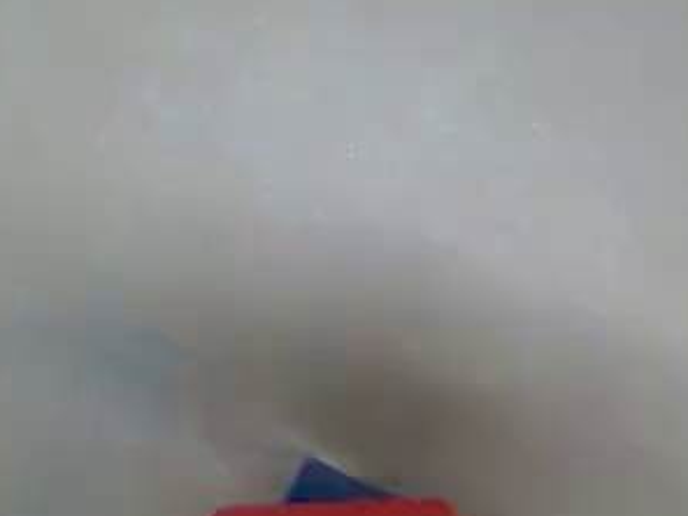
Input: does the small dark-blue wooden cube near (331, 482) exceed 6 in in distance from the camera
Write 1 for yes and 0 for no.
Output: 1
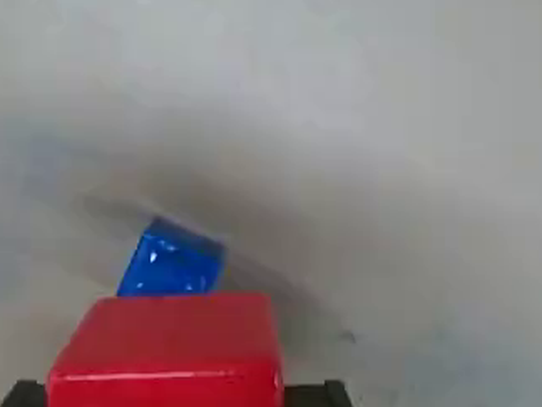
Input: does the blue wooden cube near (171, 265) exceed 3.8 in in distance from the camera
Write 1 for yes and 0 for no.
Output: 1
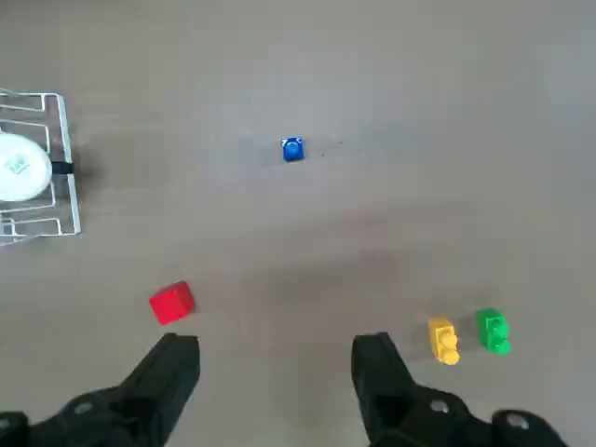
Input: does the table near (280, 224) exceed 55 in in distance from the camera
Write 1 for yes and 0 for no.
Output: 0
